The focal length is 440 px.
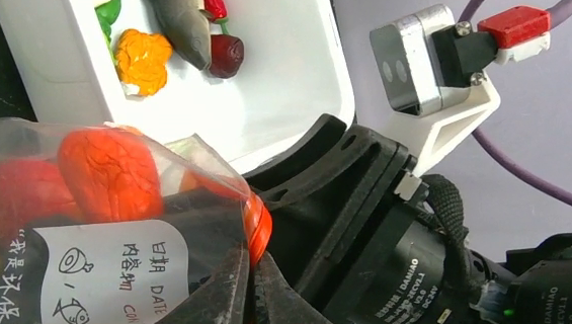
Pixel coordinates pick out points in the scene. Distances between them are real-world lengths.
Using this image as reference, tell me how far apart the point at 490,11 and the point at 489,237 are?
37.9cm

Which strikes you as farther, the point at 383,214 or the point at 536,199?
the point at 536,199

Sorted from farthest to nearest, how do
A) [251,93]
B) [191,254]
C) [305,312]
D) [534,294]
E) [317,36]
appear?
[251,93], [317,36], [534,294], [191,254], [305,312]

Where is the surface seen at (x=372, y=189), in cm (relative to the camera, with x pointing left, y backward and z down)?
(-3.0, -15.6, 1.0)

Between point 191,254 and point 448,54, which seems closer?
point 191,254

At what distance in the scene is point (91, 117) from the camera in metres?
0.278

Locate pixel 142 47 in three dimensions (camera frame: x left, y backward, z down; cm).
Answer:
(14.2, -43.3, -11.3)

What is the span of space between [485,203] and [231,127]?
0.493m

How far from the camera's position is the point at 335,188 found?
164 millimetres

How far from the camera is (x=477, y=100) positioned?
0.183 metres

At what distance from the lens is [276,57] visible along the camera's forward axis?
1.729 ft

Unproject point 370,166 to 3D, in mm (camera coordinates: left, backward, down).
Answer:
(-29, -155, 2)

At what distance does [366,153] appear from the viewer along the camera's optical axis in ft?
0.521

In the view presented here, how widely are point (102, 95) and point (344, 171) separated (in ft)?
0.523

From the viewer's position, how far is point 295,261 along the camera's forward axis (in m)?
0.163

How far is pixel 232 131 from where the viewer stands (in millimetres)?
543

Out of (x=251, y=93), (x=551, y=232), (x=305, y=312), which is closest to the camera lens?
(x=305, y=312)

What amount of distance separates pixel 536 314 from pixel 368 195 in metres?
0.079

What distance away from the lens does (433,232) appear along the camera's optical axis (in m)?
0.192

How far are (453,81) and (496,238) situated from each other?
0.689 metres

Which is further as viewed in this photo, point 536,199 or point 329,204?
point 536,199

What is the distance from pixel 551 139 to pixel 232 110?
1.692ft

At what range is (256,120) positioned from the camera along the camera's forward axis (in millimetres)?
547
